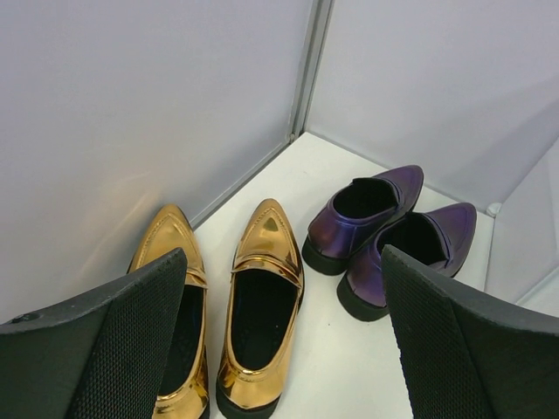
If a sheet were pulled sideways across the picture so it covered the gold loafer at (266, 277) before the purple shoe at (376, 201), which side would it come from, left or right? Answer: Left.
If you stood in front of the camera facing into its lens, which hand would be on the side of the purple shoe: right or left? Answer: Left.
